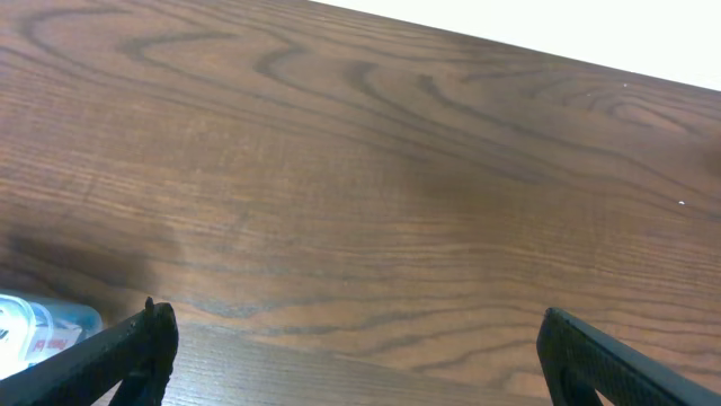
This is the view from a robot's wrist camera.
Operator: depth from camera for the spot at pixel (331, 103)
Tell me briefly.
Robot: Its depth is about 371 mm.
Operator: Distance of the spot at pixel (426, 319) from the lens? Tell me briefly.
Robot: The depth is 321 mm.
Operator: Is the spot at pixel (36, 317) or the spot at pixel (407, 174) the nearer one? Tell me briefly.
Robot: The spot at pixel (36, 317) is closest.
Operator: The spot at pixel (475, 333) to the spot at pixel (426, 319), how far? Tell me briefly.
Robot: It comes to 46 mm.
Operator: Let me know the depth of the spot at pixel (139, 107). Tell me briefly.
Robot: It's 352 mm away.
